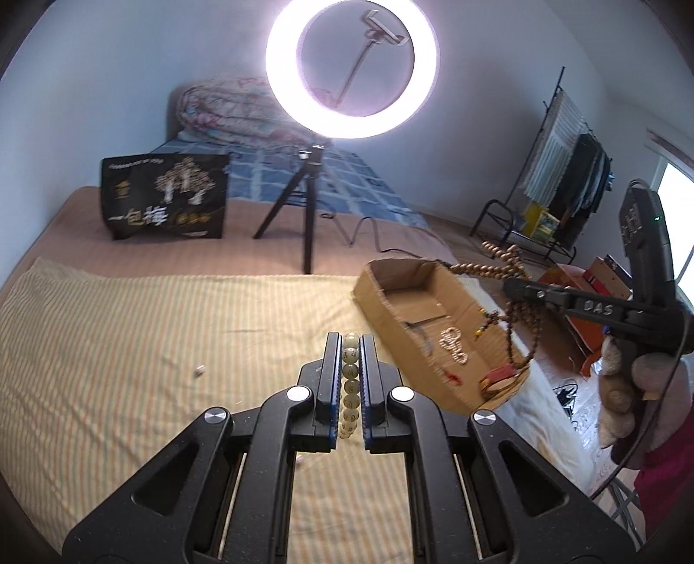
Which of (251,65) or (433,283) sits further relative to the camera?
(251,65)

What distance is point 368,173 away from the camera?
1219 millimetres

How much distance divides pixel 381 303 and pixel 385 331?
0.129 feet

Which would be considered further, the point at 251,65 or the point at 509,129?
the point at 509,129

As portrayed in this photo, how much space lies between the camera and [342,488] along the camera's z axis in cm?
18.8

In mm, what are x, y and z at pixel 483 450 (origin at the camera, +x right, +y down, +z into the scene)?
(35, 45, 51)

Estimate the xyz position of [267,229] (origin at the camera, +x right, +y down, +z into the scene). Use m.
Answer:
(-0.156, -0.087, 0.502)

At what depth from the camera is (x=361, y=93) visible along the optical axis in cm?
32.3

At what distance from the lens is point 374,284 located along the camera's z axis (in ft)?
1.129

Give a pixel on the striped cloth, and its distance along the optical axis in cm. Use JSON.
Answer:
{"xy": [198, 370], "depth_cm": 23.4}

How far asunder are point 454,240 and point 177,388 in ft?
6.146

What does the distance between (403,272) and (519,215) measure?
191.5 centimetres

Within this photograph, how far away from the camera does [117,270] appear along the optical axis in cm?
28.3

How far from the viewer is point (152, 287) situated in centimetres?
28.8

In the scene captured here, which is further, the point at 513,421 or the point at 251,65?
the point at 251,65

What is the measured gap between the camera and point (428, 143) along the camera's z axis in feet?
5.536

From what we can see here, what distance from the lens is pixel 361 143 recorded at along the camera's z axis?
160.4 cm

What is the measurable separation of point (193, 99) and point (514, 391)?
1.282 meters
